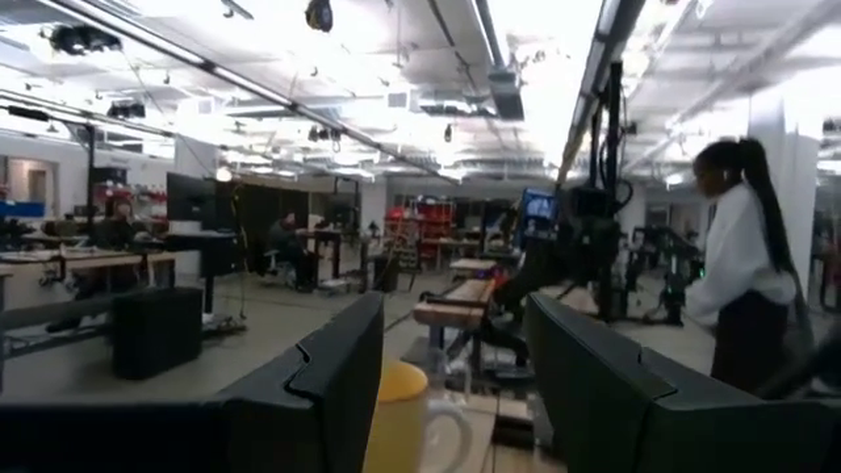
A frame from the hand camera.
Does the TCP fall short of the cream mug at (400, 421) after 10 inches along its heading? No
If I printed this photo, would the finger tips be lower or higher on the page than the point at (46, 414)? Higher
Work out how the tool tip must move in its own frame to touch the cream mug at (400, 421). 25 millimeters to the left, 145 millimeters down, 118 millimeters forward
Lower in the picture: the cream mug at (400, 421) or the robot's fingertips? The cream mug at (400, 421)
